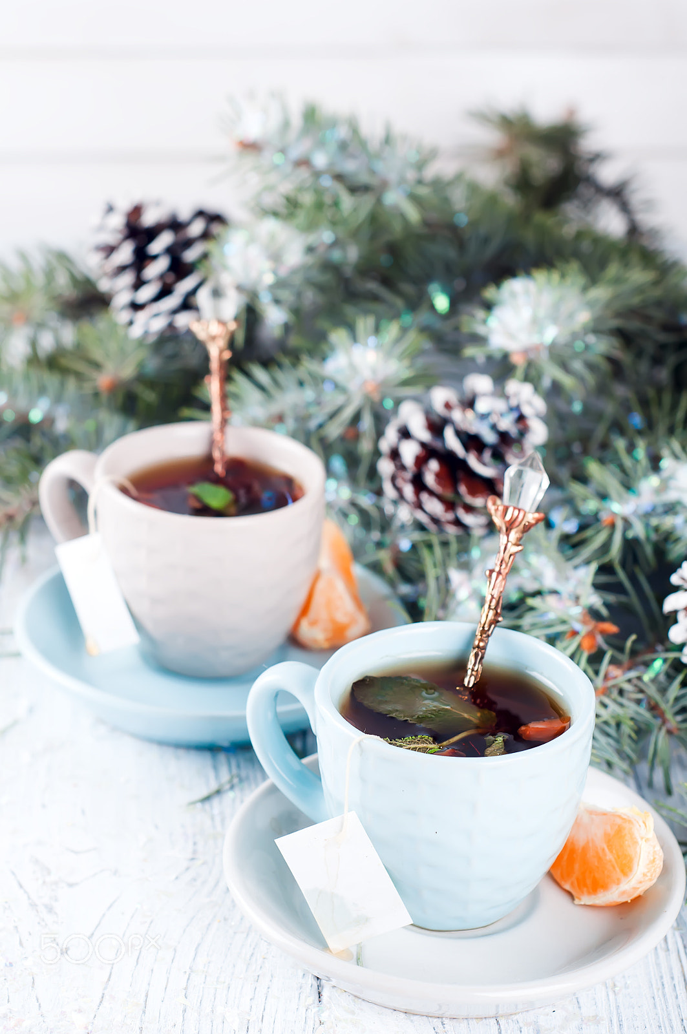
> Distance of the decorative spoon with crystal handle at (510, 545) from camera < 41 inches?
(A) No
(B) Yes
B
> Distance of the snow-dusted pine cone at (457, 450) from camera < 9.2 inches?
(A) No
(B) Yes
A
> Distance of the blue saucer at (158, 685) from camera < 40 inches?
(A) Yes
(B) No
A
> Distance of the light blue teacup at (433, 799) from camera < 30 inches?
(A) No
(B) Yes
B
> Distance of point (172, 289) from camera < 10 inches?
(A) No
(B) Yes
A
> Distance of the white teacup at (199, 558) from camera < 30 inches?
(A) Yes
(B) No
A
